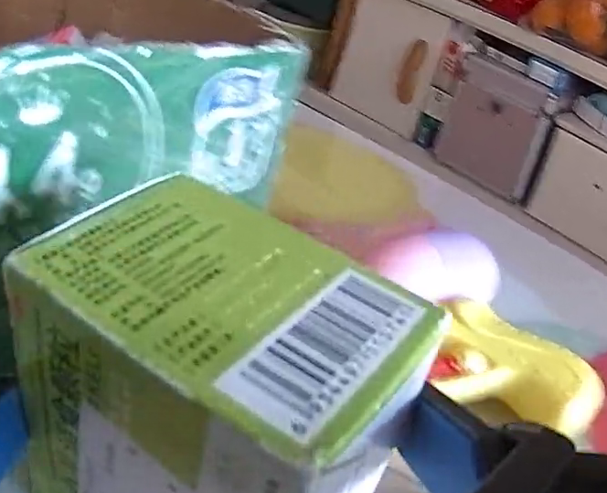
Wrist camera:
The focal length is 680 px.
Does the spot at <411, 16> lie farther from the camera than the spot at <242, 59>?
Yes
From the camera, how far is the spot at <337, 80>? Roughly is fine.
~1468 mm
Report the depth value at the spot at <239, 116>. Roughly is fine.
~182 mm
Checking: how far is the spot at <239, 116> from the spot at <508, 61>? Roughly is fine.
~1124 mm
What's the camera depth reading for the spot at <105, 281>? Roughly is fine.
~102 mm
